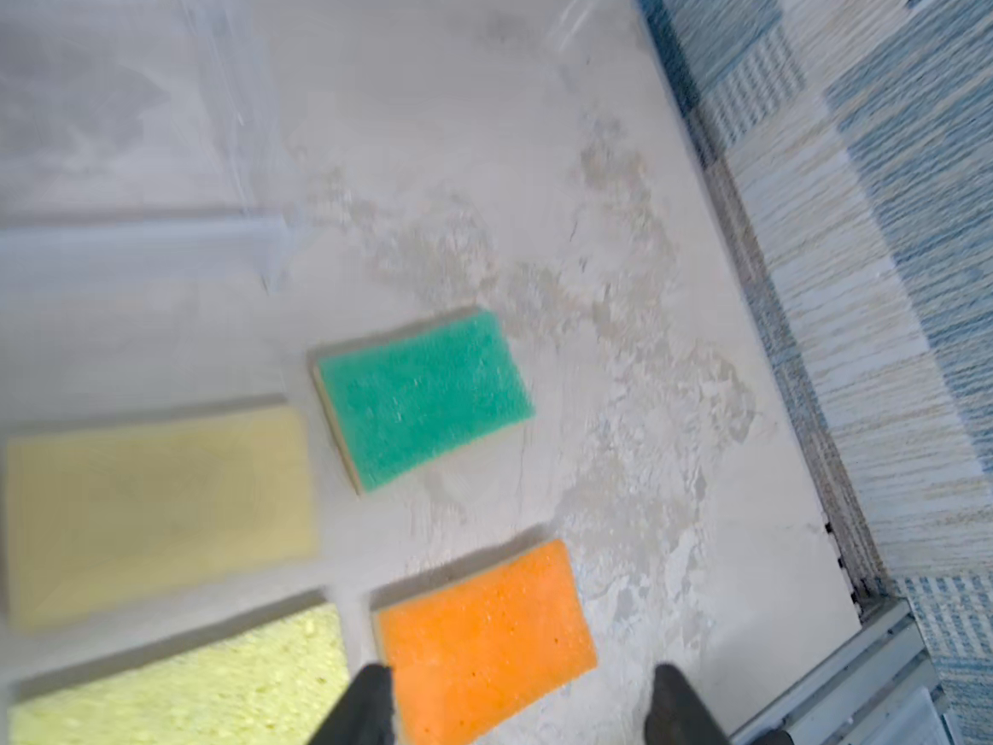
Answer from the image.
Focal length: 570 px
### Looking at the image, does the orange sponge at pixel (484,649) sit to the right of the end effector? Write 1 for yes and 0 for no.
0

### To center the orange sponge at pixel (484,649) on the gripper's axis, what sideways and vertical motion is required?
2.3 centimeters to the left; 17.6 centimeters down

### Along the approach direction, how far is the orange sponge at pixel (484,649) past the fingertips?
14.9 centimeters

